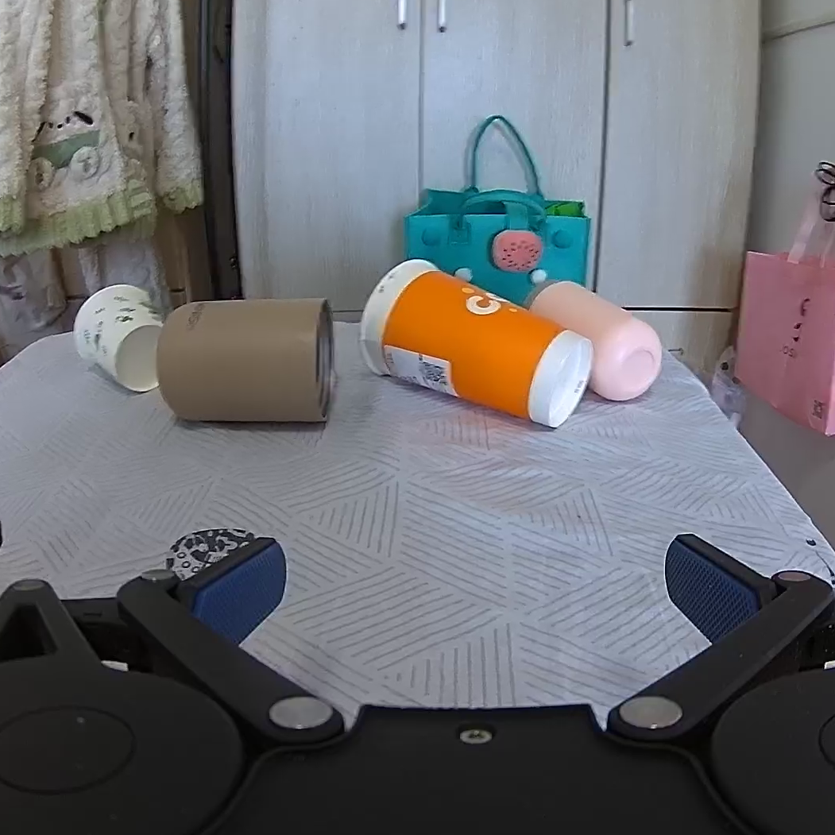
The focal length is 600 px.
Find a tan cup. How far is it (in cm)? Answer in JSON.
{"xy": [246, 361], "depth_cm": 32.0}
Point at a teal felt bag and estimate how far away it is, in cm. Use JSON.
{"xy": [498, 237], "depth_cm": 89.1}
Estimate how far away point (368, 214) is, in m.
1.056
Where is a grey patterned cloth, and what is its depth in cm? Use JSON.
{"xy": [466, 492], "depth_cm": 30.4}
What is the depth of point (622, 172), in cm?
107.3
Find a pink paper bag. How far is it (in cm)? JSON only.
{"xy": [805, 338], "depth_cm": 86.0}
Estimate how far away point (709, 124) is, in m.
1.041
